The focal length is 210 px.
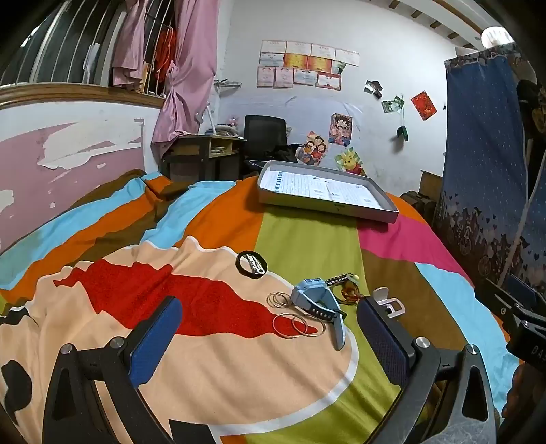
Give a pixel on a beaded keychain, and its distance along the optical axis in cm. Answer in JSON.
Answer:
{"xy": [344, 285], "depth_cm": 34.6}

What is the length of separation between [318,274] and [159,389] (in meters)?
0.303

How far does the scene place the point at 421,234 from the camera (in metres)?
0.469

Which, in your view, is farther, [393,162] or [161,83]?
[393,162]

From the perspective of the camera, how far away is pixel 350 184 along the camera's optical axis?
63.7 centimetres

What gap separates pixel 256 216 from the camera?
1.486 ft

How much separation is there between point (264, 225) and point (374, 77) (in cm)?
258.0

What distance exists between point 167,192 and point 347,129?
207.4cm

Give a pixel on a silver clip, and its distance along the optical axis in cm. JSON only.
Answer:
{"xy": [252, 264], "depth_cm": 34.4}

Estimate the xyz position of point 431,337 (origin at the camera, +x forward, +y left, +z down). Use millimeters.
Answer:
(218, -243, 148)

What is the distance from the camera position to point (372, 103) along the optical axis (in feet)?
6.088

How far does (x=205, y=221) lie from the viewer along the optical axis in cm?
40.7

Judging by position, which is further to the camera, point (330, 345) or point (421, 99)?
point (421, 99)

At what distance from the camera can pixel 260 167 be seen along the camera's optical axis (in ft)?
5.651

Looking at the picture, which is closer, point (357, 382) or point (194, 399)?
point (194, 399)

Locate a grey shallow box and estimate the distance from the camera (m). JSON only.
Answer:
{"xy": [327, 207], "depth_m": 0.453}

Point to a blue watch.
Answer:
(315, 299)

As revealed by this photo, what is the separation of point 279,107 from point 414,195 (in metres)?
1.681

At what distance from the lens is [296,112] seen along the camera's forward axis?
2.044 m

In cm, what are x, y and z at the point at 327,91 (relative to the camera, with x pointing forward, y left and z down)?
(188.7, -64.7, -164.7)

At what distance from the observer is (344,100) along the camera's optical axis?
1902mm
